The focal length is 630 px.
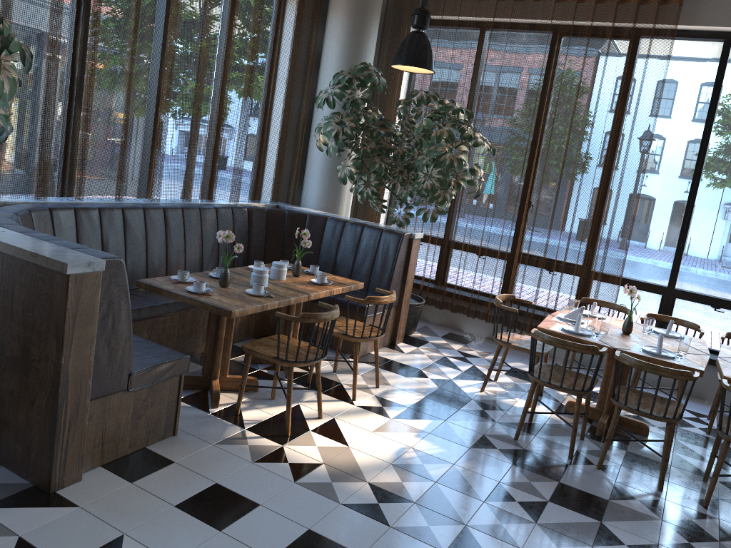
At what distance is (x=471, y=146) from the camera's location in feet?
21.0

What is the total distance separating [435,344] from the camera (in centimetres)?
665

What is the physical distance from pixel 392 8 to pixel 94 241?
15.2 feet

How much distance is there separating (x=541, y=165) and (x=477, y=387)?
2.51m

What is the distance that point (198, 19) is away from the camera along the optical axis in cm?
557

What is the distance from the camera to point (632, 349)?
14.9ft

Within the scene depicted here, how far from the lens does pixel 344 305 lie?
5808 millimetres

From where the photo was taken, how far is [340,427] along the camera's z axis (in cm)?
430

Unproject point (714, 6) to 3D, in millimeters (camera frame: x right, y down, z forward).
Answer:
(3297, -2275, 5968)

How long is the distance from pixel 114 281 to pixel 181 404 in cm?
140

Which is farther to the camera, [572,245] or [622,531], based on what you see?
[572,245]

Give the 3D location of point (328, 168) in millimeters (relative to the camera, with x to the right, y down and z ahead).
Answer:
(-425, -888, 7171)

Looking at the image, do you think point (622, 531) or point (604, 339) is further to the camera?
point (604, 339)

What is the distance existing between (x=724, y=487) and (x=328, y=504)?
2825 mm

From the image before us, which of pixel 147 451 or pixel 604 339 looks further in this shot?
pixel 604 339

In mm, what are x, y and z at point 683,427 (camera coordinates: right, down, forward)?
(2691, 1523, 5351)

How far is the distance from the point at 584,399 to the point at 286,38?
4872 millimetres

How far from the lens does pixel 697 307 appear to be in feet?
21.0

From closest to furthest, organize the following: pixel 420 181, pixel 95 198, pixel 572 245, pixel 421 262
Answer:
pixel 95 198 < pixel 420 181 < pixel 572 245 < pixel 421 262

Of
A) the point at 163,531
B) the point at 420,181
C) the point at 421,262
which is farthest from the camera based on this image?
the point at 421,262

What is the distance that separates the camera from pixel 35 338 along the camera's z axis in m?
3.04

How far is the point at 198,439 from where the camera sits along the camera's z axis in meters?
3.83

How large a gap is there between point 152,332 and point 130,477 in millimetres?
1595
